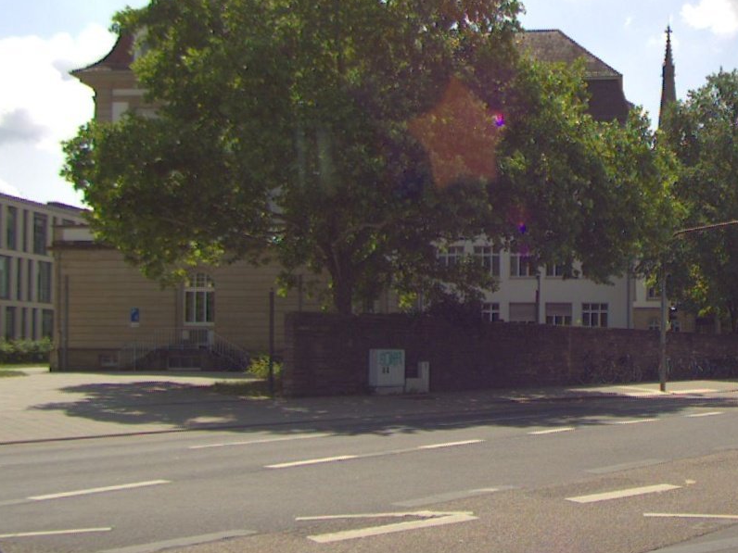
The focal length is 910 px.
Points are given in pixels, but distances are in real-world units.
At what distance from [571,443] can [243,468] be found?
15.3ft

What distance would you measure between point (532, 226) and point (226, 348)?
22.8m

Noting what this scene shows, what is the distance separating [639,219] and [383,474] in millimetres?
22036

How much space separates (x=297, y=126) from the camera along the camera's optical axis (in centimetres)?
2496

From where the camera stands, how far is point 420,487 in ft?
29.8

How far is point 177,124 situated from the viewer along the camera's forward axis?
25.7 meters

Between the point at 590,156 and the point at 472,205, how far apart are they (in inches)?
220

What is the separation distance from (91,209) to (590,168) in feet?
47.0

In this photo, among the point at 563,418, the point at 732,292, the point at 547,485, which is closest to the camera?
the point at 547,485

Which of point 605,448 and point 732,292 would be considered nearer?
point 605,448

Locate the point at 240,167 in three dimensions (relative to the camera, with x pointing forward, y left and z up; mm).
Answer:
(26054, 3332, 2807)

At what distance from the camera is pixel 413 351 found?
29.5 metres

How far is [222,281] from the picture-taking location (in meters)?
46.1

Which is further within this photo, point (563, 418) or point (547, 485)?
point (563, 418)

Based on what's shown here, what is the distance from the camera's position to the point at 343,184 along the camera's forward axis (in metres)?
28.0

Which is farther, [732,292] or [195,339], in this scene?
[732,292]

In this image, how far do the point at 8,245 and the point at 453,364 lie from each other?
2302 inches

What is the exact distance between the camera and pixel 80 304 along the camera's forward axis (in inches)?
1891

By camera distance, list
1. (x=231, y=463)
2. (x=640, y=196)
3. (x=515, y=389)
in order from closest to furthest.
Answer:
(x=231, y=463), (x=515, y=389), (x=640, y=196)

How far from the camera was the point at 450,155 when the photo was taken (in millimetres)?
23737

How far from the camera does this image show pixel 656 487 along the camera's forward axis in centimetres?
844

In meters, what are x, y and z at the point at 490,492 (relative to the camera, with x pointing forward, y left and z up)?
(8.44, -1.14, -1.95)

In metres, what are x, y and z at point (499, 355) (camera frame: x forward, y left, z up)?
(32.57, -4.67, -2.70)
